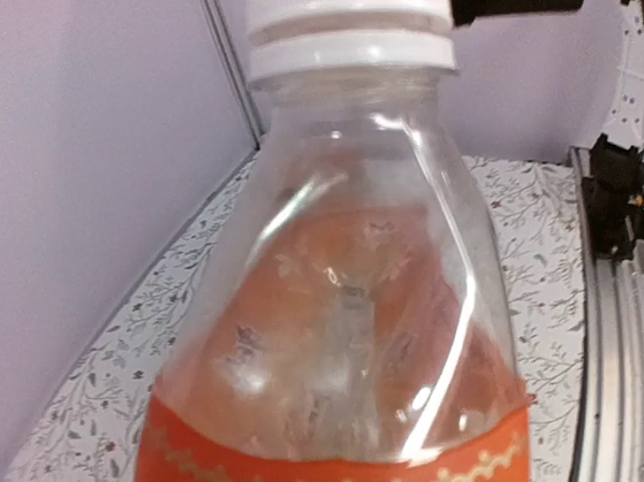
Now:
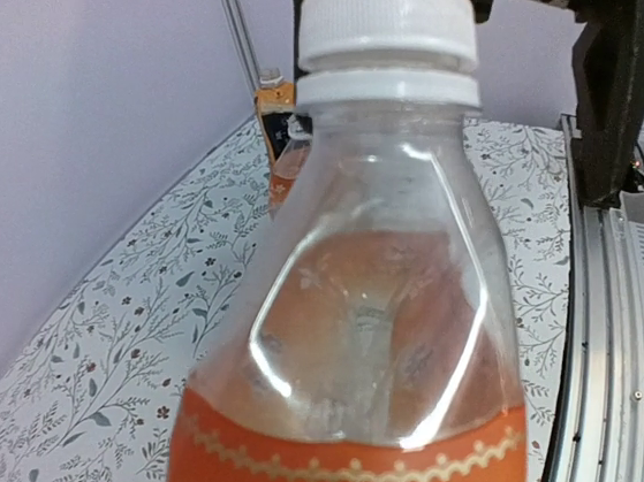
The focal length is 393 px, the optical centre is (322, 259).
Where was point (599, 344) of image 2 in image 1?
[610, 413]
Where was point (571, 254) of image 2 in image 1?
[586, 318]
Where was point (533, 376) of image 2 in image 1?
[547, 454]
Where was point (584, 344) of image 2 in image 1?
[596, 416]
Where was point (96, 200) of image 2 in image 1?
[96, 264]
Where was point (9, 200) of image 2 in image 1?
[8, 276]
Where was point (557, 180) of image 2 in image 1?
[569, 229]
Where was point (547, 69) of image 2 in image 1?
[556, 102]
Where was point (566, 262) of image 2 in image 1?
[580, 328]
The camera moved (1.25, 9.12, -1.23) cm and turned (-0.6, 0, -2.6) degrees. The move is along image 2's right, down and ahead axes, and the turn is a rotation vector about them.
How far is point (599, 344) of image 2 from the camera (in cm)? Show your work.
Same point in image 1: (610, 413)
Lens distortion: too large to triangulate
Depth by eye ≈ 33.8 cm
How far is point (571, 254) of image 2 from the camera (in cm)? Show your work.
Same point in image 1: (586, 318)
Lens distortion: too large to triangulate
Depth by eye ≈ 43.5 cm
